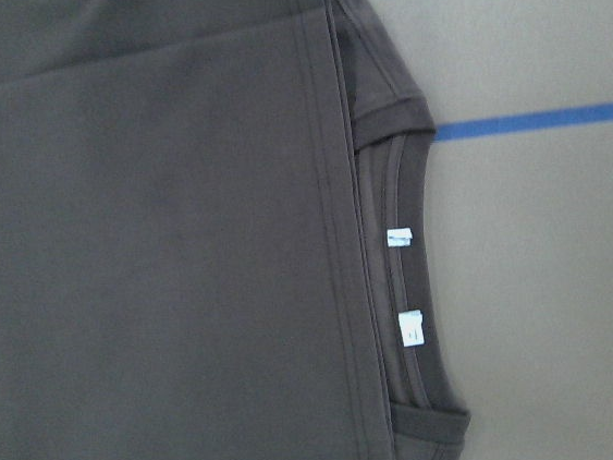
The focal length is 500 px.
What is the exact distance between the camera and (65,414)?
32.5cm

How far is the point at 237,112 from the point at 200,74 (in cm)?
3.2

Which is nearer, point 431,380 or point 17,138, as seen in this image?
point 431,380

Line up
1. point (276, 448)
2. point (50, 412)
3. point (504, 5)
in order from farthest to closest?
point (50, 412), point (276, 448), point (504, 5)

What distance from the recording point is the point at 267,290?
0.990ft

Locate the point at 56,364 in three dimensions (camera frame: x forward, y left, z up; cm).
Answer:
(32.5, 16.1, -8.7)

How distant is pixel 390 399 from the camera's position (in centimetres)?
29.6

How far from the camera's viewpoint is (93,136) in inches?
12.32

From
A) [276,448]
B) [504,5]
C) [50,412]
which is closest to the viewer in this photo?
[504,5]

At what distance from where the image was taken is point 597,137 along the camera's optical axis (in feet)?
0.900

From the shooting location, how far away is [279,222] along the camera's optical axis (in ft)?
0.979

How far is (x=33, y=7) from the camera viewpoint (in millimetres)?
313

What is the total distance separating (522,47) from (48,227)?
0.994 ft

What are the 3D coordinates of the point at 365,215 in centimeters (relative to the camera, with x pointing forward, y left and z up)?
(29.2, -3.4, 0.9)

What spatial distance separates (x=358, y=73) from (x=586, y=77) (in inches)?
4.88

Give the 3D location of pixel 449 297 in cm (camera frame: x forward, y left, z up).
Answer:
(29.0, -8.2, -3.9)

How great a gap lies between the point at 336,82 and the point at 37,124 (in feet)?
0.623

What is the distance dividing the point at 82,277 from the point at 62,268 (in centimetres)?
1.4

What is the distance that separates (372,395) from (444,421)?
1.68 inches

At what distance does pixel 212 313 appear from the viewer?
308 millimetres

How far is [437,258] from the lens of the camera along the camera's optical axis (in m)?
0.290

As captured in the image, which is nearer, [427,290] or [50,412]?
[427,290]
